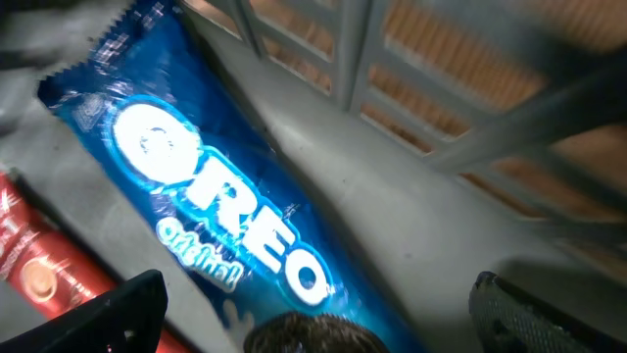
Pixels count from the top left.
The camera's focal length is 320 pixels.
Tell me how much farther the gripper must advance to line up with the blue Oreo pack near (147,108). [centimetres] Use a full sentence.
In the pointing direction, the distance still to close between the jaws and the blue Oreo pack near (147,108) is 3.1 centimetres.
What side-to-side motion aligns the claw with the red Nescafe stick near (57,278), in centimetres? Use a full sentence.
Measured sideways from the fingers, the position of the red Nescafe stick near (57,278) is 10.0 centimetres to the left.
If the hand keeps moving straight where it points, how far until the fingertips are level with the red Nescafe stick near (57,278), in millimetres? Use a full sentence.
To be level with the red Nescafe stick near (57,278), the gripper must still advance 22 millimetres.
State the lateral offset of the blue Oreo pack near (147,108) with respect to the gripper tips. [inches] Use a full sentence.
The left-right offset of the blue Oreo pack near (147,108) with respect to the end effector is 2.1 inches to the left.
